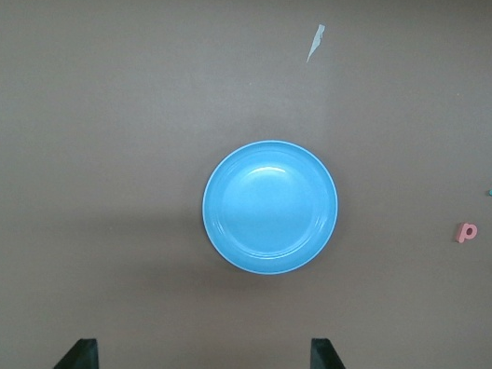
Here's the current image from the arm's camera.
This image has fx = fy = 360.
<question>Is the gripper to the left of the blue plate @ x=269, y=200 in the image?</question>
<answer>Yep.</answer>
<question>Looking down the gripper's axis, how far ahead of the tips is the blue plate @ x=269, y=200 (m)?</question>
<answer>0.381</answer>
